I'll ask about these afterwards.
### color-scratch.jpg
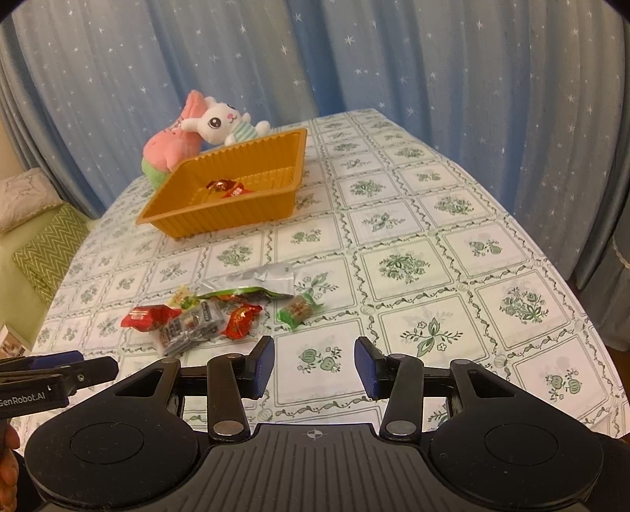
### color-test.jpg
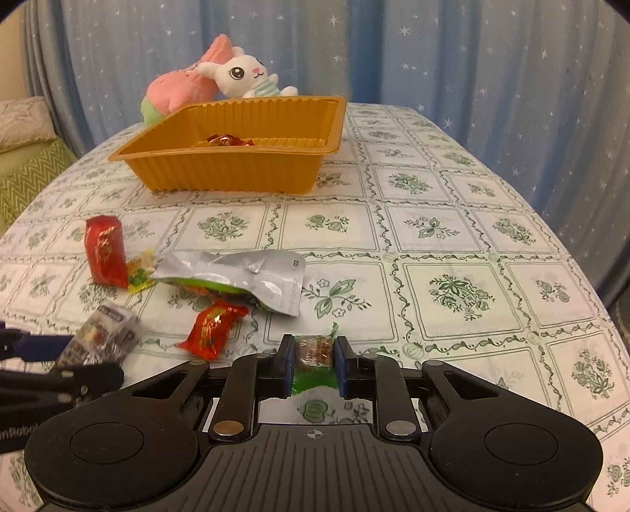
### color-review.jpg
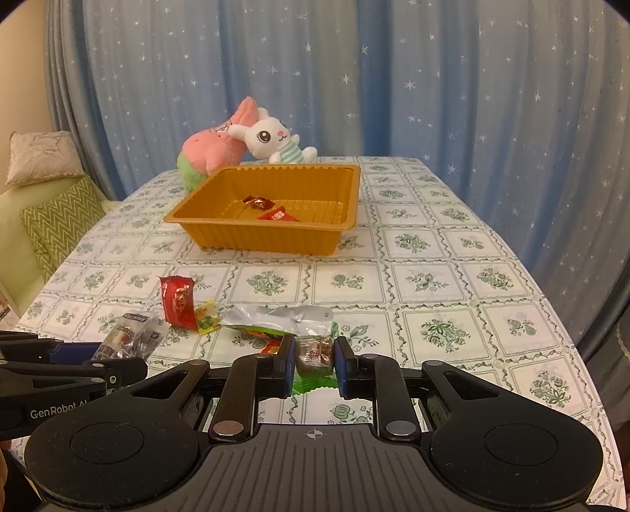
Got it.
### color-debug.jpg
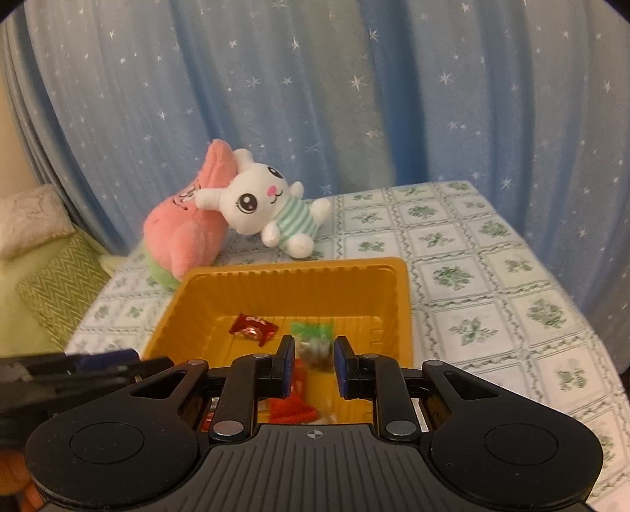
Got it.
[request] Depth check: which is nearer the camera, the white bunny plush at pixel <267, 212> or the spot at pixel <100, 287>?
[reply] the white bunny plush at pixel <267, 212>
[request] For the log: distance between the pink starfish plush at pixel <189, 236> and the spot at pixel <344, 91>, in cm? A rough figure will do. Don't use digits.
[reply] thirty-seven centimetres
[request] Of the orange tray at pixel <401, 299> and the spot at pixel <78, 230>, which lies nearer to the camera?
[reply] the orange tray at pixel <401, 299>
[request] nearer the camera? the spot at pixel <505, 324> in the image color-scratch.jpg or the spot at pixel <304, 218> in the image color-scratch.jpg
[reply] the spot at pixel <505, 324> in the image color-scratch.jpg
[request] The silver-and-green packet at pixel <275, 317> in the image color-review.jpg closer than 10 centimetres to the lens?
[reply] no
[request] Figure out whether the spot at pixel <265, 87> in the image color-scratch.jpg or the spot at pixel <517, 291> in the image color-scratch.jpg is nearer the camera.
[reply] the spot at pixel <517, 291> in the image color-scratch.jpg
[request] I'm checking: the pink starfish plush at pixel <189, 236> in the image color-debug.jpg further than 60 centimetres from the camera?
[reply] no
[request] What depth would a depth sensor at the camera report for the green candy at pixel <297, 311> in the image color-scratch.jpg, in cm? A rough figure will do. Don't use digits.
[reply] twenty-seven centimetres
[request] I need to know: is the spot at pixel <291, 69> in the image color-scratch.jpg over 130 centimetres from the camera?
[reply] no
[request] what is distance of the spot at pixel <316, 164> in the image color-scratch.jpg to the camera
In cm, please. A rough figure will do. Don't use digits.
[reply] fifty-two centimetres
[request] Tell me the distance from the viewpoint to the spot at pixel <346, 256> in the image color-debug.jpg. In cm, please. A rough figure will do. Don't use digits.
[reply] forty-three centimetres
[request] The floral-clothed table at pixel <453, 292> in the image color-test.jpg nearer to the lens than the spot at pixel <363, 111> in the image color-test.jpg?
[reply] yes
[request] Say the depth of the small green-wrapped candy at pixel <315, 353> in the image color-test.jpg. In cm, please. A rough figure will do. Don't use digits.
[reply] twelve centimetres
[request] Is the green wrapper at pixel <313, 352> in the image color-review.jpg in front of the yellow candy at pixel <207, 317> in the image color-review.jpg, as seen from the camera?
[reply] yes
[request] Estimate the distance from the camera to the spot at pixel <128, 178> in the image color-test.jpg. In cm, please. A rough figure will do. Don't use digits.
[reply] thirty-six centimetres
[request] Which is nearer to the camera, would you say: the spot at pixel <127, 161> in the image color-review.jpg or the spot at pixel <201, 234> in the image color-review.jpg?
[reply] the spot at pixel <201, 234> in the image color-review.jpg
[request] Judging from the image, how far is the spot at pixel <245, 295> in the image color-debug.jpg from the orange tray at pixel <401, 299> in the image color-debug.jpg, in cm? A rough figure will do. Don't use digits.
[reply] nineteen centimetres
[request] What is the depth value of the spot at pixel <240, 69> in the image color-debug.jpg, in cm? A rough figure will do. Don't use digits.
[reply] fifty-three centimetres
